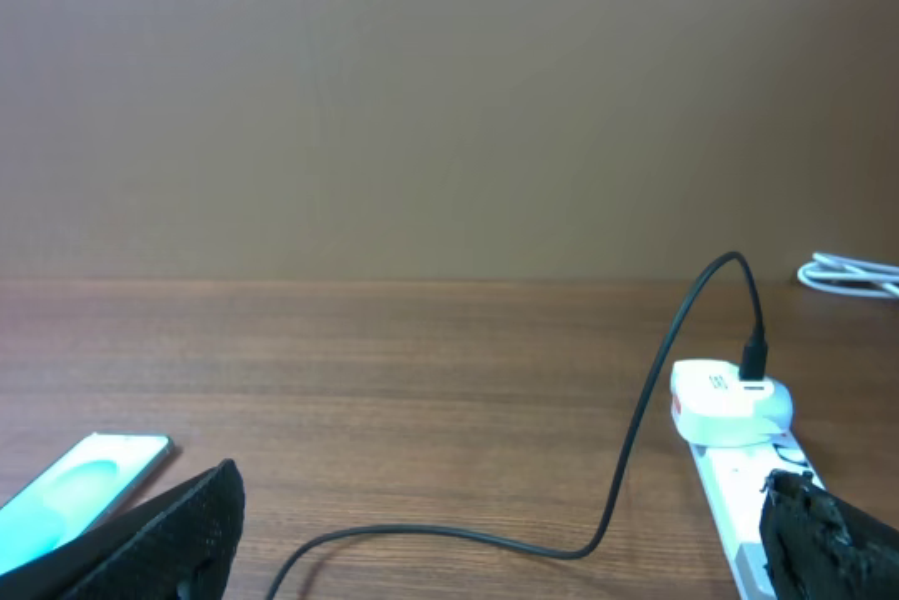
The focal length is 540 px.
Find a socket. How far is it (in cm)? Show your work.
Location: (735, 450)
Edges: (703, 488), (803, 450)
Apparent size = sqrt((803 - 703)^2 + (488 - 450)^2) = 107 px
Real size ≈ 6.8 cm
Distance = focal length * real size / apparent size = 540 * 6.8 / 107 = 34.3 cm
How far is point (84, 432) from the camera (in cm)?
40.1
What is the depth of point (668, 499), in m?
0.335
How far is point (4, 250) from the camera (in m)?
0.661
